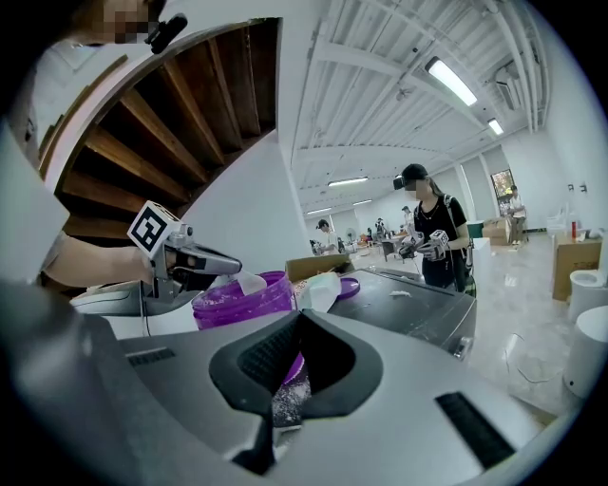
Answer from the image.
The range from the camera to the spot at pixel <302, 253> is one hundred sixty-four centimetres.
From the viewpoint of this photo, the spot at pixel <414, 129> is one hundred ninety-two centimetres away.
In this image, the depth of the spot at pixel <352, 310> is roughly thirty-five centimetres.
A string stretched from the spot at pixel <211, 297> to the spot at pixel <294, 240> would measure one hundred thirty-nine centimetres.
Looking at the spot at pixel <314, 116> and the spot at pixel <211, 297>, what sits nearer the lens is the spot at pixel <211, 297>.
